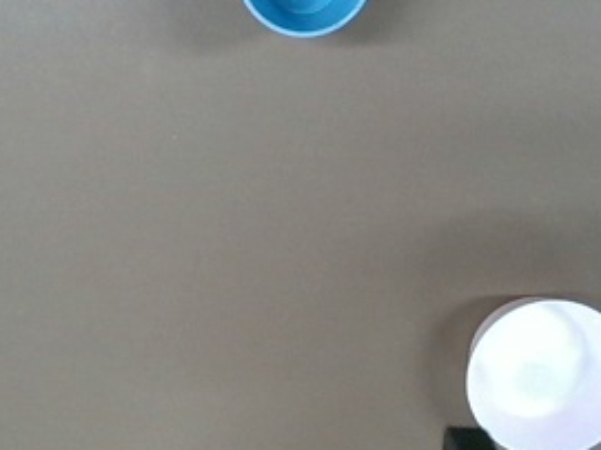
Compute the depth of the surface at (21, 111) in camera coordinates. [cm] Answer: 62.0 cm
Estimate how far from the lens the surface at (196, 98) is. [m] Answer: 0.622 m
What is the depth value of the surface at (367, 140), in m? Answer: 0.632 m
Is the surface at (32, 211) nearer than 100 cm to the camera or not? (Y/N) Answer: Y
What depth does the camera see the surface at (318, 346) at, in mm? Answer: 666 mm
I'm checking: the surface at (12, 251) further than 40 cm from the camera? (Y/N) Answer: Y
